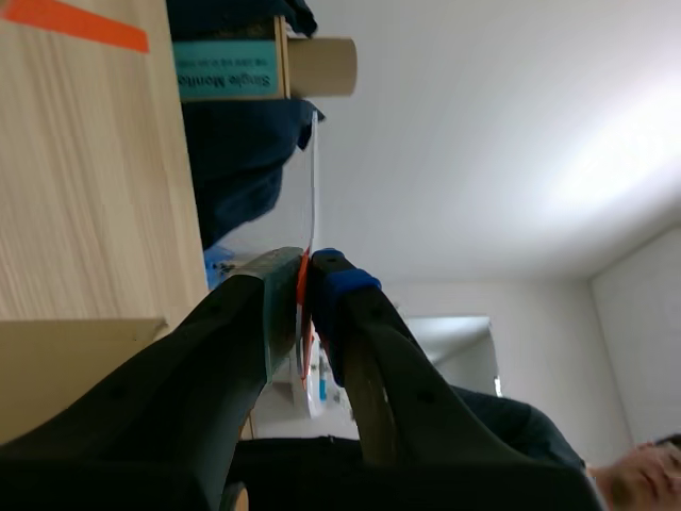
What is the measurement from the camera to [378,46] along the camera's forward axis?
1032 millimetres

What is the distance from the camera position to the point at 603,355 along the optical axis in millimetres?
2401

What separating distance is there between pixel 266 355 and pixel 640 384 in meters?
2.662

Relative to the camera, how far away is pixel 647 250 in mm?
2039

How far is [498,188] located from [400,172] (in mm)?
400

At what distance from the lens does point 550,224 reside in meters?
1.847

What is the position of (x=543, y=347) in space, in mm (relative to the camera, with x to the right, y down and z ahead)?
(1153, 555, 2429)

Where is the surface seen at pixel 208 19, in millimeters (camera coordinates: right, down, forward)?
(-162, -271, 478)

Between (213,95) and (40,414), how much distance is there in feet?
1.549

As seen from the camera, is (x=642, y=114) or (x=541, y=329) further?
(x=541, y=329)

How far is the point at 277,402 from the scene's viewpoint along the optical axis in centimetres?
239.9

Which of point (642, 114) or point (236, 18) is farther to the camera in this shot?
point (642, 114)

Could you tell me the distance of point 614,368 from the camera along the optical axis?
7.683ft

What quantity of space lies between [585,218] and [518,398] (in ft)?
3.700

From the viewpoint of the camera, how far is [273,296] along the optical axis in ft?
0.338

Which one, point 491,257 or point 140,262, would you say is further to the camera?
point 491,257

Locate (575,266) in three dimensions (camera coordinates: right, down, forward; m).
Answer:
(1.259, 0.075, 2.280)

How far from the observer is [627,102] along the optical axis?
119.0 centimetres

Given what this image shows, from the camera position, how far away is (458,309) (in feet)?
8.244

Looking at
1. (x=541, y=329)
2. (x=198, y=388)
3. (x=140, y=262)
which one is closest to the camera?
(x=198, y=388)

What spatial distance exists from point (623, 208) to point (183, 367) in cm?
204.0

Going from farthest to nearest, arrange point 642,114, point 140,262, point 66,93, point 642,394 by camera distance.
point 642,394 > point 642,114 > point 140,262 > point 66,93

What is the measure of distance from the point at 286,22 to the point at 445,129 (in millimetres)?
875
